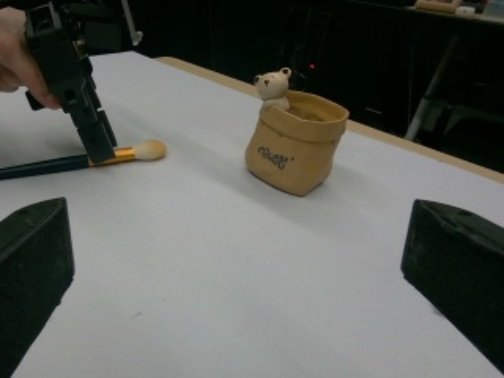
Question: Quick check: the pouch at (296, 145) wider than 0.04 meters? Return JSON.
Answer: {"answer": true}

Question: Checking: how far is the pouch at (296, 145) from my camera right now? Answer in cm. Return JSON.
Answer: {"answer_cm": 29.7}

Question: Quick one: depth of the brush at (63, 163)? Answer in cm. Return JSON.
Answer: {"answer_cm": 32.4}

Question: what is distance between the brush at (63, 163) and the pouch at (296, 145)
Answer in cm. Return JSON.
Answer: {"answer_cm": 21.6}

